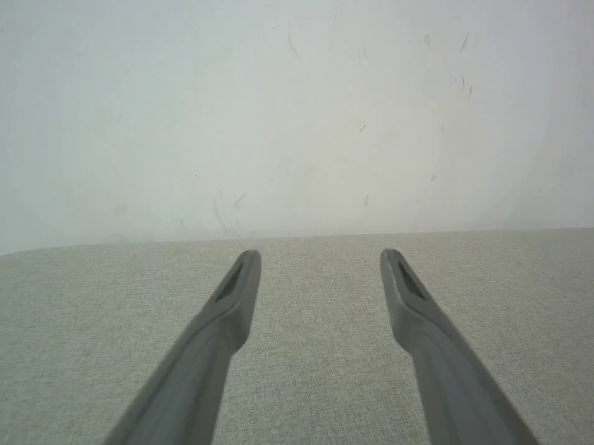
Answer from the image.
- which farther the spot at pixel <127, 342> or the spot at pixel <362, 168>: the spot at pixel <362, 168>
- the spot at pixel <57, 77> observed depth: 40.3 cm
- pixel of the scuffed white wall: <320, 112>
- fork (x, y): no fork visible
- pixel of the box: no box visible
